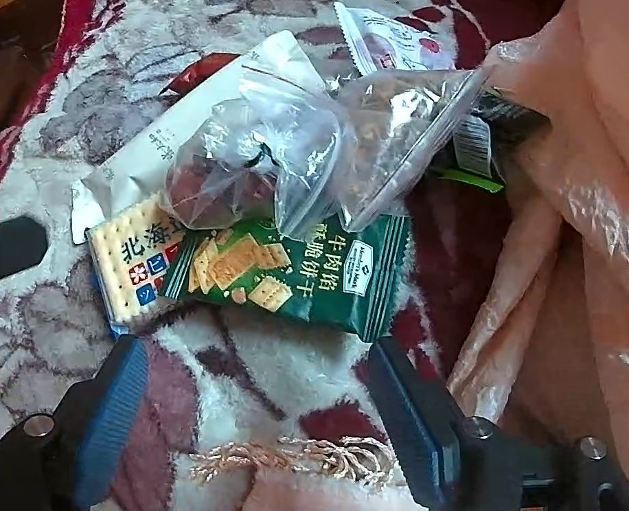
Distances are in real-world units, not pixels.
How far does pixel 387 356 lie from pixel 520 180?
117 mm

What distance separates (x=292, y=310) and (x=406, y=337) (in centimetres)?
6.0

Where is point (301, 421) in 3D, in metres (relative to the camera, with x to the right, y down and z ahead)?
(-0.004, 0.072, 0.173)

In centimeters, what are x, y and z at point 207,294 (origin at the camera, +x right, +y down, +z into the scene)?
(-4.3, 1.6, 16.5)

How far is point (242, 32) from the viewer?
0.272m

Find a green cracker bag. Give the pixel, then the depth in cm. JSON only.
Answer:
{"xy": [297, 273], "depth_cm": 16.4}

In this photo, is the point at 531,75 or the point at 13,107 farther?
the point at 13,107

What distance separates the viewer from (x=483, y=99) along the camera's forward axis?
0.163m

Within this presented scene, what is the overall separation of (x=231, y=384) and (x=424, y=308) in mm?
95

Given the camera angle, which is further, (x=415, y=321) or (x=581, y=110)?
(x=415, y=321)

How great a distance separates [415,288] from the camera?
0.637ft

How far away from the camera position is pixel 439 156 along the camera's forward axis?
18.2 centimetres

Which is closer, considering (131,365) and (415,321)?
(131,365)

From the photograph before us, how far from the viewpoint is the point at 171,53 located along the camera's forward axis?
0.272m

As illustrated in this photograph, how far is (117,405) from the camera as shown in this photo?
8.6 centimetres

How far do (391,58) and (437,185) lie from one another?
6.8 cm

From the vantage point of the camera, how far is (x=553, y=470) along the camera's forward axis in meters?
0.068

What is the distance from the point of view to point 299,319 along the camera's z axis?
16.1cm
